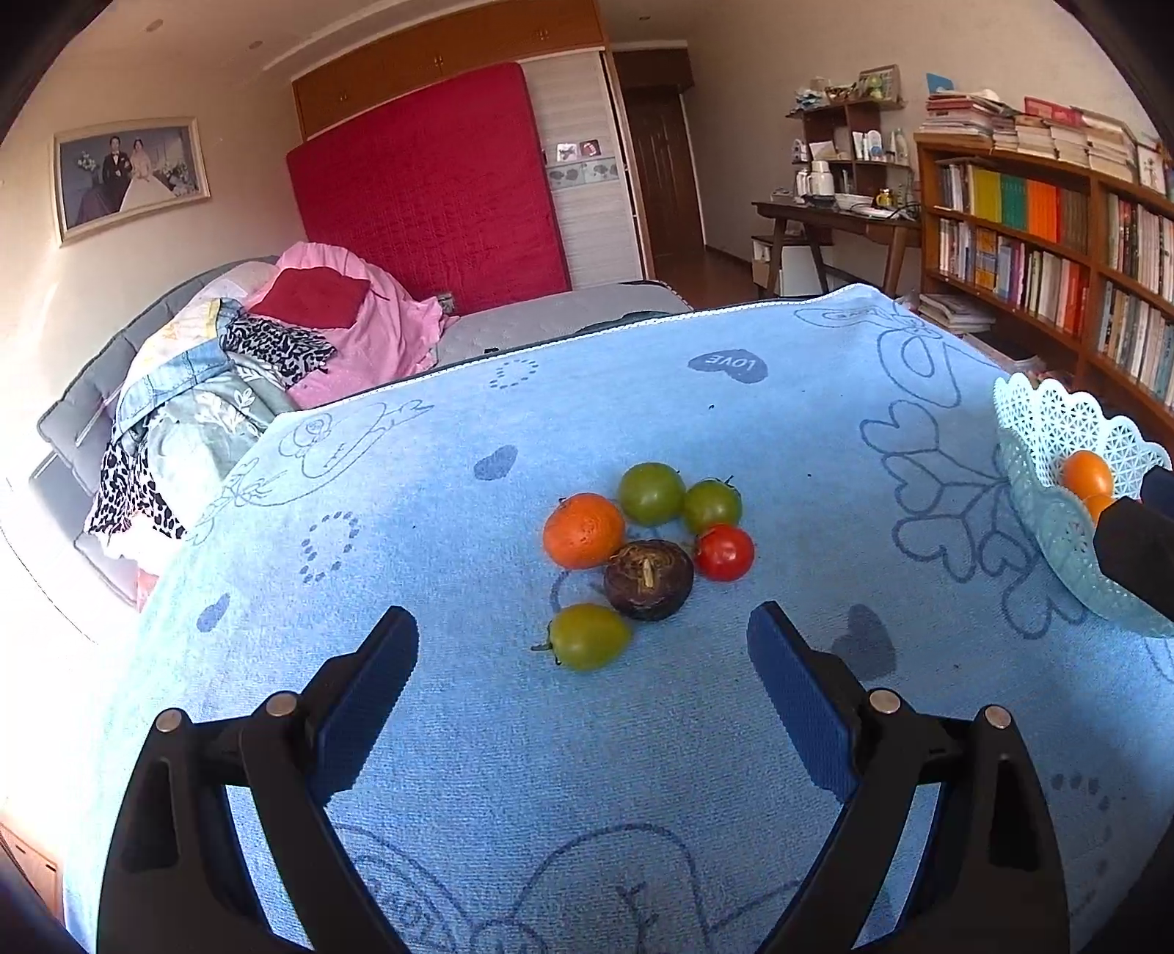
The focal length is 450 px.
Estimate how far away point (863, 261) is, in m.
1.966
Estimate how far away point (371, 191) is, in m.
2.392
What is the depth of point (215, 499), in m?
0.353
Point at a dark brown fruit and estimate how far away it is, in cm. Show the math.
Location: (646, 574)
Edges: (604, 580), (693, 580)
Apparent size = 693 - 604 = 89 px
Physical size ≈ 3.9 cm
Distance = focal length × physical size / apparent size = 450 × 3.9 / 89 = 19.7 cm
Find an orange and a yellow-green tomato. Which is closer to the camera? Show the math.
Orange: at (585, 528), depth ≈ 20.5 cm
Yellow-green tomato: at (588, 634), depth ≈ 16.9 cm
Compare the depths: 16.9 < 20.5
Closer: yellow-green tomato
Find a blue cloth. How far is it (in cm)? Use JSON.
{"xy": [642, 803], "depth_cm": 12.9}
